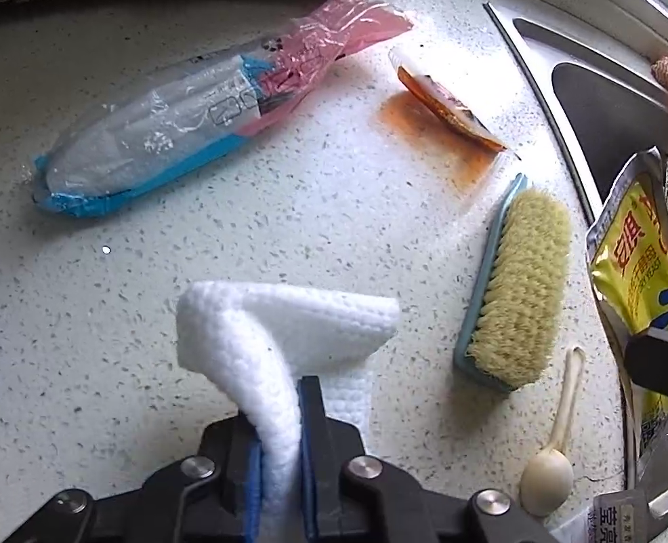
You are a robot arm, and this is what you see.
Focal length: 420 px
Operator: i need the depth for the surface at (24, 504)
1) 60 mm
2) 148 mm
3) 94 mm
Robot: 3)
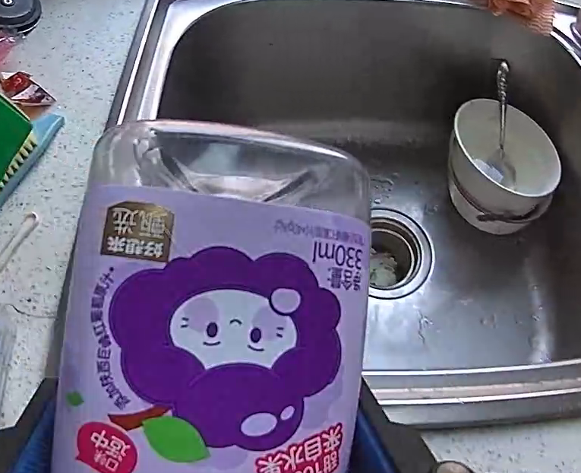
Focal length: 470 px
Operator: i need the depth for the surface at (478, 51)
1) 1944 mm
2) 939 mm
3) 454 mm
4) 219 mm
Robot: 3)
